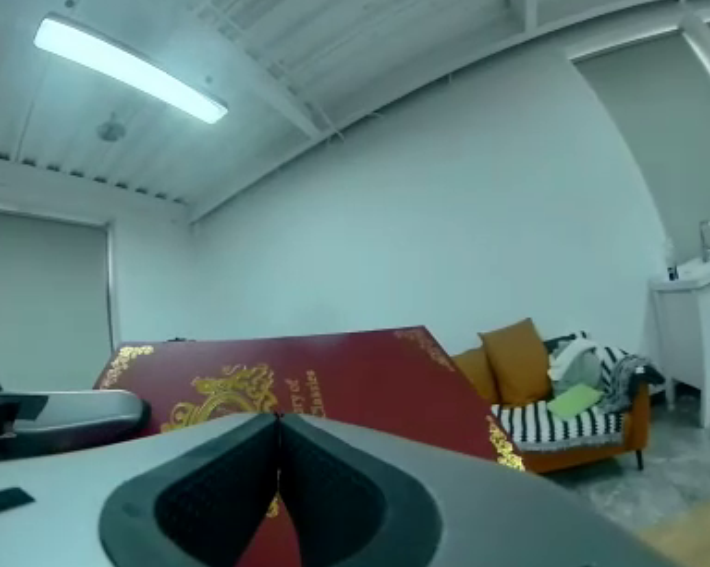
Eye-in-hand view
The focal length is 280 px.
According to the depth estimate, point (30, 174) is 1.23 m from the camera.
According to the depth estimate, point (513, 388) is 1.48 m from the camera.
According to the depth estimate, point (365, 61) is 1.75 m from the camera.
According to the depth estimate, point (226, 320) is 2.65 m from the camera.
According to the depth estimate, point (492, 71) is 1.79 m from the camera.
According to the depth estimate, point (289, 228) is 2.44 m from the camera.
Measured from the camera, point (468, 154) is 1.89 m away.
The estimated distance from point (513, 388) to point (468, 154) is 1.52 m.
